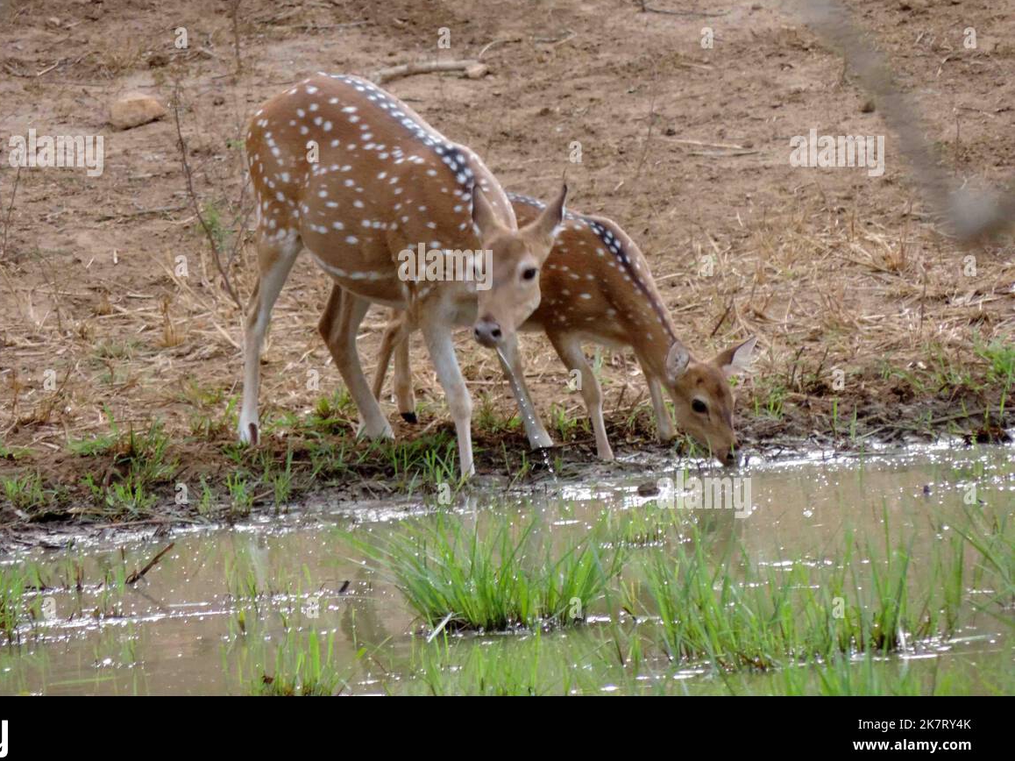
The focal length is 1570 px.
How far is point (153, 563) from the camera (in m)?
6.457
